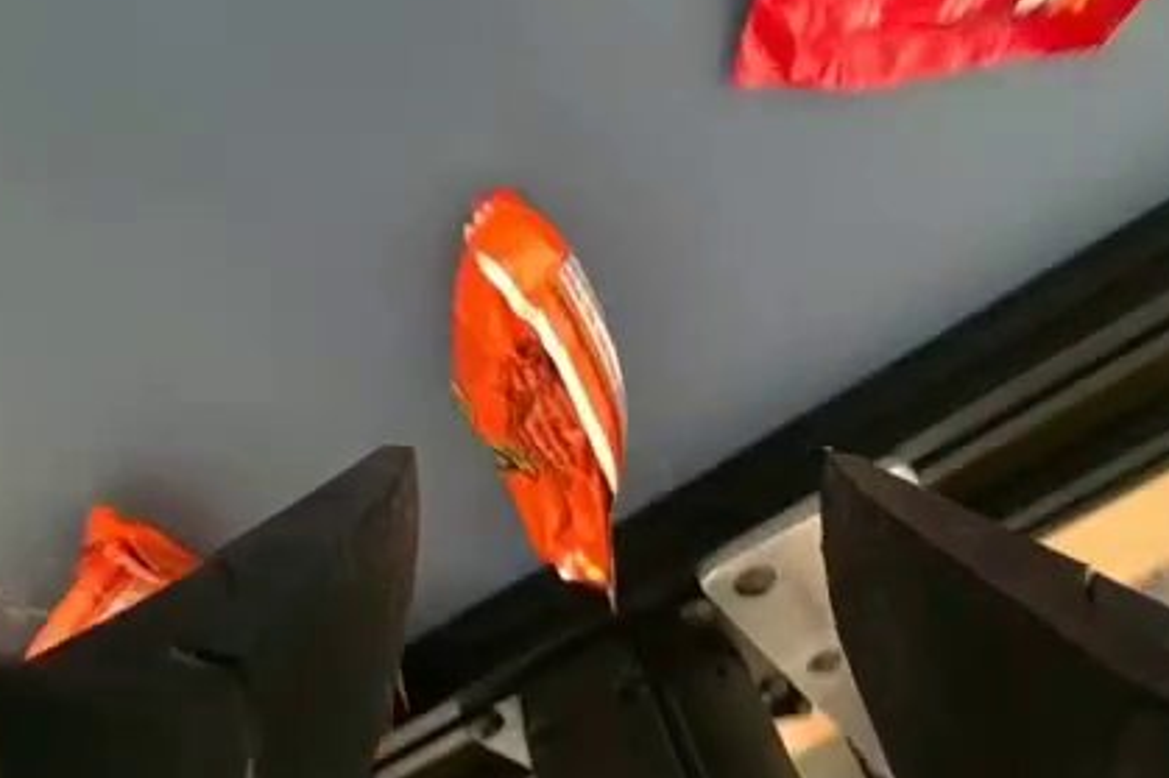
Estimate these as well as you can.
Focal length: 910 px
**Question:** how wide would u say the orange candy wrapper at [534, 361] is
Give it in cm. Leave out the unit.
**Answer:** 2.7

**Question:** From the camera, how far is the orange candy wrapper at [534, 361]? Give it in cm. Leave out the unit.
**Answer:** 14.2

